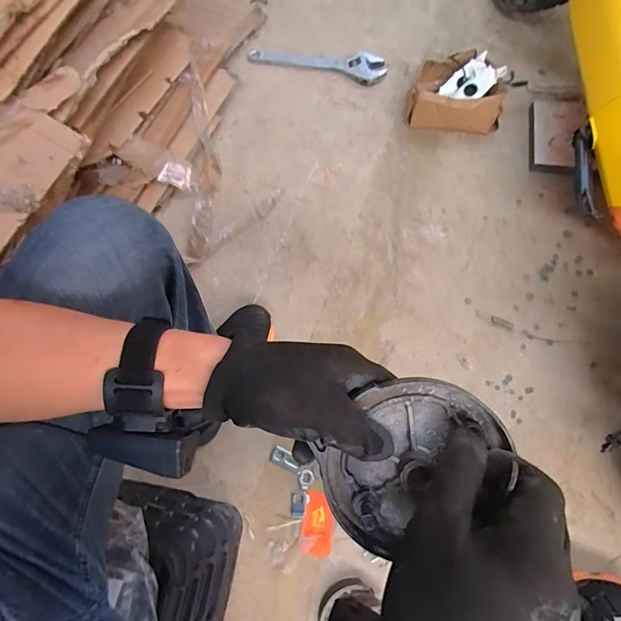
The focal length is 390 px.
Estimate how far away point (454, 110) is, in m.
0.876
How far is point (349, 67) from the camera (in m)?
0.980
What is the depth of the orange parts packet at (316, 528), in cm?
65.7
